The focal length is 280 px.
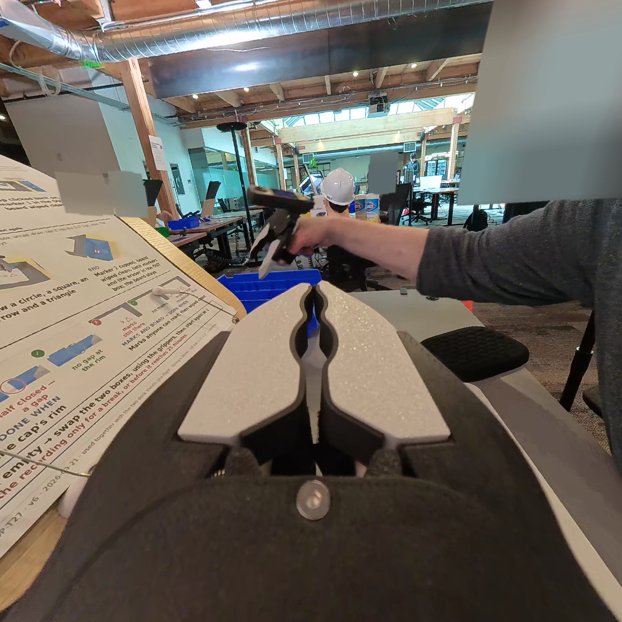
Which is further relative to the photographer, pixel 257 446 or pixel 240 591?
pixel 257 446

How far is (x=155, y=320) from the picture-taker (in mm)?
279

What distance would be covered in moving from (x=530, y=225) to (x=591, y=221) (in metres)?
0.073

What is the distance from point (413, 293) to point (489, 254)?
0.383m

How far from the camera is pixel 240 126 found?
357.7 centimetres

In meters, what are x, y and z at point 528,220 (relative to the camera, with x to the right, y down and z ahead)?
(0.311, -0.131, 0.396)

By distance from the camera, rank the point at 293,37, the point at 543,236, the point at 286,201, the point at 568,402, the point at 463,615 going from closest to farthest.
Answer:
the point at 463,615 → the point at 543,236 → the point at 286,201 → the point at 568,402 → the point at 293,37

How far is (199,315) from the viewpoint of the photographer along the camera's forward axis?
1.049 ft

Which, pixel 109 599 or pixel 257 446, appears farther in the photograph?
pixel 257 446

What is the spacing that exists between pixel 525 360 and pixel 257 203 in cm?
54.9

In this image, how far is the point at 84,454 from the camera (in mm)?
173

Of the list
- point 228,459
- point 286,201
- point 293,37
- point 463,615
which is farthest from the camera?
point 293,37

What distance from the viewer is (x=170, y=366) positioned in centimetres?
25.1

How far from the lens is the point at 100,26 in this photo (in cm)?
327.1

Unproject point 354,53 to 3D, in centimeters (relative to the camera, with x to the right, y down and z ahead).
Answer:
(52.1, -316.1, 337.4)

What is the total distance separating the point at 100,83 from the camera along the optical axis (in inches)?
179.67

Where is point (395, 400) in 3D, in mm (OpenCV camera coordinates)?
(21, 23, 71)

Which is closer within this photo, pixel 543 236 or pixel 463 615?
pixel 463 615

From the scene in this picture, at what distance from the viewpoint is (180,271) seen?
35.5cm

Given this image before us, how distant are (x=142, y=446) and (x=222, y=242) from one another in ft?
14.574

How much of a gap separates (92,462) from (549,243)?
518mm

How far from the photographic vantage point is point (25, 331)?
199mm

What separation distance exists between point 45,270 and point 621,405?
559mm
